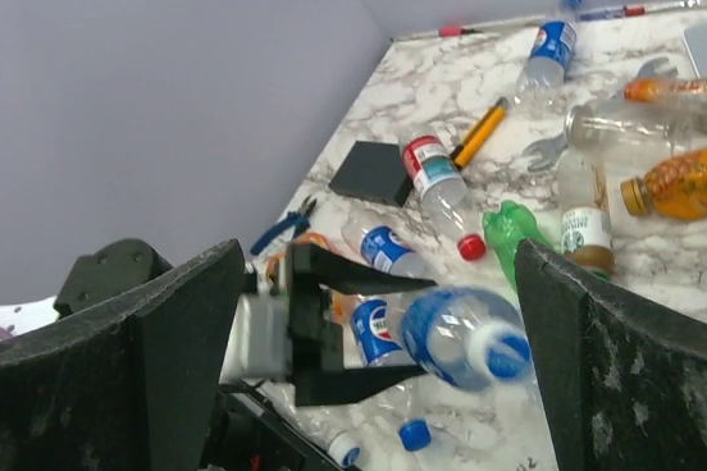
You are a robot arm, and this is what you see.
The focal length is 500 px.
Operator: Which side of the green bottle located at [510, 225] do I put my fingers on to slide it farther from the gripper, right or left, in the camera view?
Robot: left
Operator: Suppose two copies of the green bottle located at [510, 225] slid sideways at the same speed in opposite directions. Which way, left or right, is the one that exits the photo first going?
Robot: right
Operator: Would the green bottle located at [510, 225] need a longer hook than the blue cap located at [510, 351] to pull it in to the camera?
Robot: yes
